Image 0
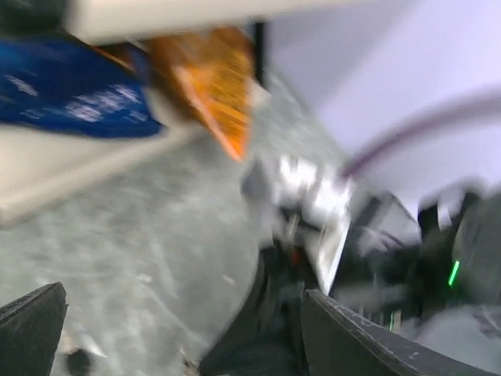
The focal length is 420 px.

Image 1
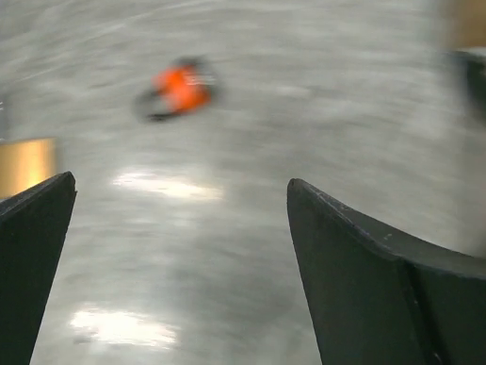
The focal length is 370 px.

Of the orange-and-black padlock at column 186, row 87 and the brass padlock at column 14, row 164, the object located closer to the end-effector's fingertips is the orange-and-black padlock.
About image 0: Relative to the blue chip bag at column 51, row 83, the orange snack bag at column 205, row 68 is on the right in the image.
